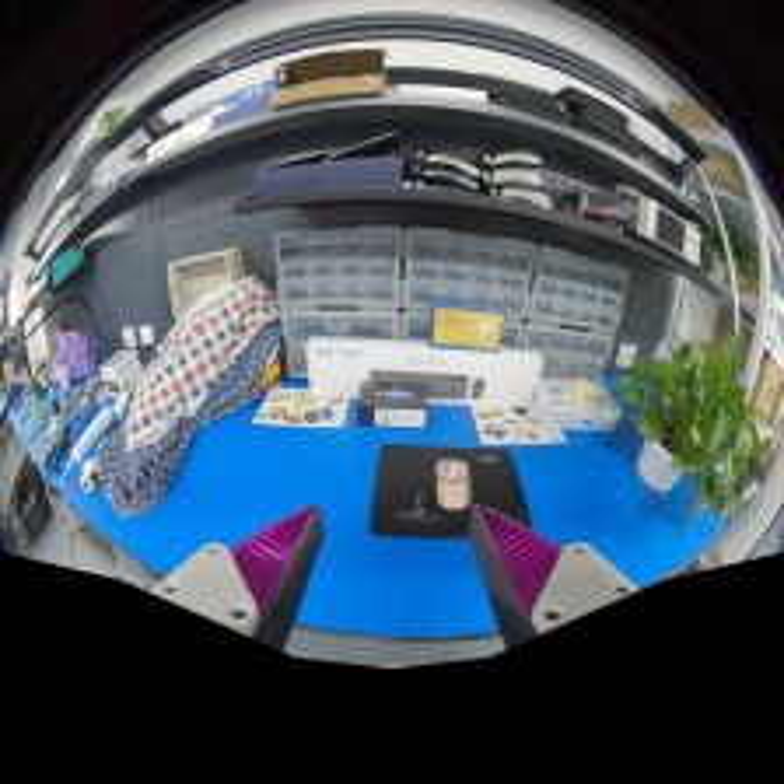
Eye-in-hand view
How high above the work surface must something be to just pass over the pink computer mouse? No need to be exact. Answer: 22 millimeters.
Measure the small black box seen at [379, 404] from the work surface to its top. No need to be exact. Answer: 56 millimeters.
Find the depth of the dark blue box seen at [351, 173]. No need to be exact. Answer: 453 millimeters.
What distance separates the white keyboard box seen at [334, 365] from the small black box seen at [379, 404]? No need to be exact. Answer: 147 millimeters.
